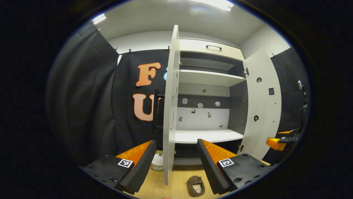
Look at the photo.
What's farther from the viewpoint: pixel (134, 98) or pixel (190, 155)?
A) pixel (134, 98)
B) pixel (190, 155)
=> A
Would you say pixel (195, 35) is behind pixel (192, 157), depth-wise, from the camera's view?
A) Yes
B) No
=> A
distance camera pixel (209, 64)
A) 29 in
B) 45 in
C) 19 in
=> A
Taking 10 in as the threshold, is pixel (197, 118) beyond it from the camera?
A) No
B) Yes
=> B
From where this photo was taken, how far away is pixel (141, 61)?
A) 41 in
B) 23 in
C) 129 in
D) 72 in
=> A
